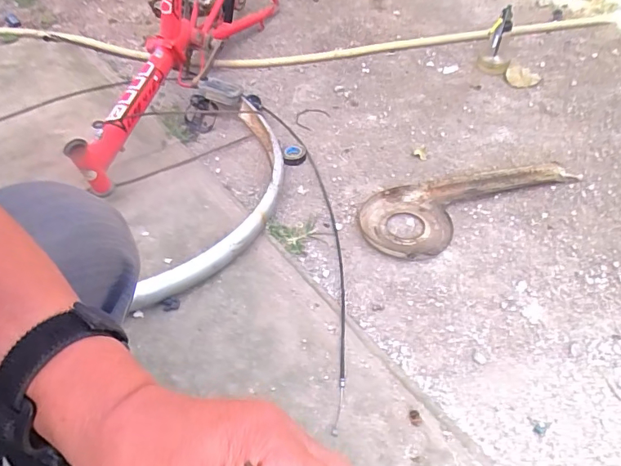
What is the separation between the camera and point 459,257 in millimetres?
786

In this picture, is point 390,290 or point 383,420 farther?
point 390,290

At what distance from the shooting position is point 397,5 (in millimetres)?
1302

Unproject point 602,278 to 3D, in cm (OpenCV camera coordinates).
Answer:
(45.7, 7.1, 72.9)

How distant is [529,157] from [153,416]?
0.88m

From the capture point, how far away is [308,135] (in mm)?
1045

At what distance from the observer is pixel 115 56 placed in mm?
1346

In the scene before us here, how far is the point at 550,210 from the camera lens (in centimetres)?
82.0

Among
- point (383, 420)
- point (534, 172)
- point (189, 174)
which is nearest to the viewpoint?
point (383, 420)

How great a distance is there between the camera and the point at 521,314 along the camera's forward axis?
27.69 inches

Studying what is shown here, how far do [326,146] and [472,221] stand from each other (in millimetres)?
353

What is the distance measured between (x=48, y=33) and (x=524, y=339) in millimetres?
1590

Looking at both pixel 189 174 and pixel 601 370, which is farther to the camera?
pixel 189 174

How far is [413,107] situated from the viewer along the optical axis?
105.5 cm

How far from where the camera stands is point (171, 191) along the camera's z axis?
3.135 feet

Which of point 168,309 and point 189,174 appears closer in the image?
point 168,309

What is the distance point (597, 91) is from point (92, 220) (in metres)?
1.02

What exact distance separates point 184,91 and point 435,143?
638mm

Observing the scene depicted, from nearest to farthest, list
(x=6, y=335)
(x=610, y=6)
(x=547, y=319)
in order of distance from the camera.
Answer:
(x=6, y=335) < (x=547, y=319) < (x=610, y=6)

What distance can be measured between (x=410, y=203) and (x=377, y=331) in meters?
0.27

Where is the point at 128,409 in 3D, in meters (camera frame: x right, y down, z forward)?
(-0.085, 0.082, 0.218)

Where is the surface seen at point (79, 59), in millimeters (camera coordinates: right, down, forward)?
(-675, -508, 1362)

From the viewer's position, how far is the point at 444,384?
2.125ft
